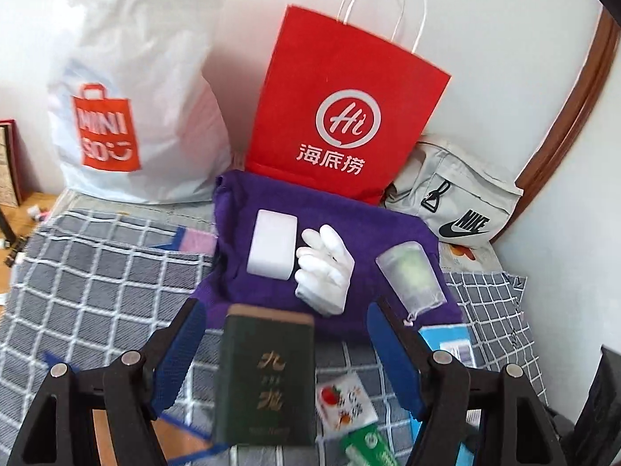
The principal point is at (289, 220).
Using a camera-centered coordinate system with x right, y down, z forward, where is the white glove, in centimeters?
(4.2, 3.7, 29.7)
Measured from the camera, what are the coordinates of the small printed sachet along x right, y down, z forward? Please use centimeters.
(6.0, 17.9, 23.6)
What is the position of the grey pouch expressed in the camera frame? Axes: x right, y down, z forward. Answer in centimeters.
(29.8, -5.8, 41.3)
